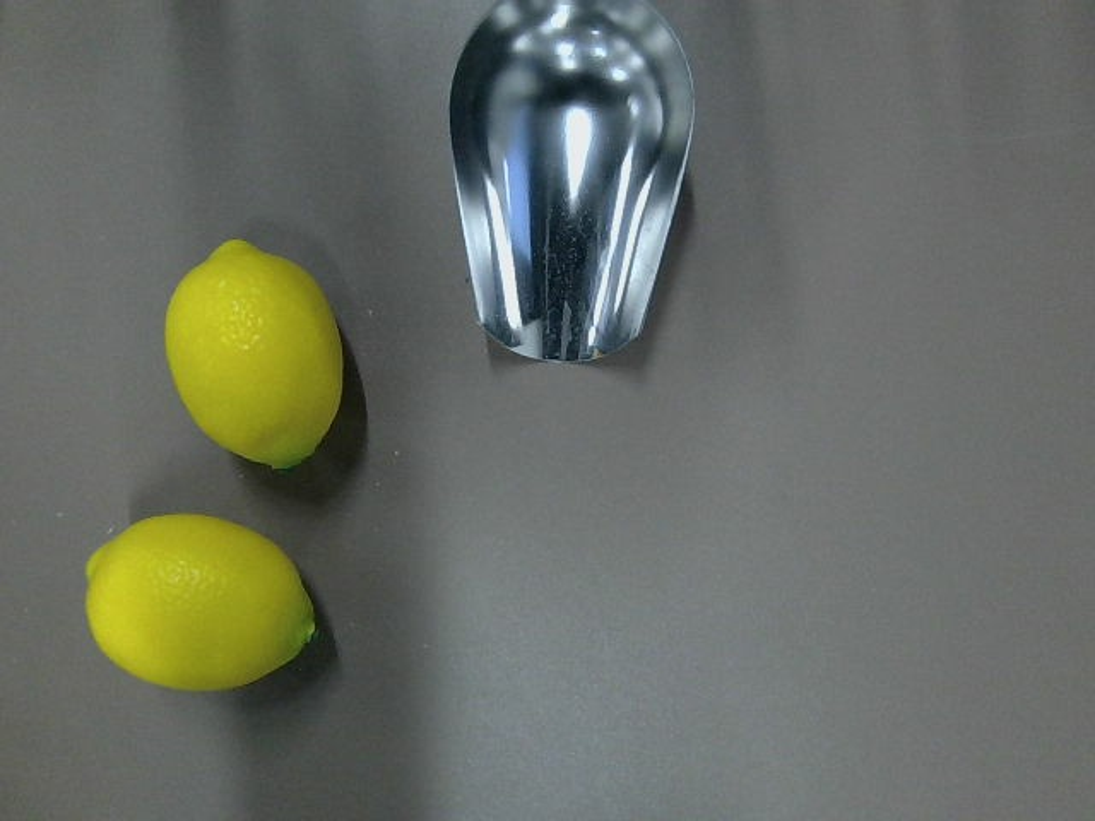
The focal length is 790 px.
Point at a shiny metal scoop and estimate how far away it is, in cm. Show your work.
Location: (572, 93)
Edge pixels: (457, 180), (680, 180)
Span in pixels = 680 - 457 = 223 px
Actual span ≈ 9.2 cm
Distance = focal length × actual span / span in pixels = 790 × 9.2 / 223 = 32.6 cm
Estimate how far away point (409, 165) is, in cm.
35.7
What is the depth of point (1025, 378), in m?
0.354
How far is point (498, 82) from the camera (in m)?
0.315
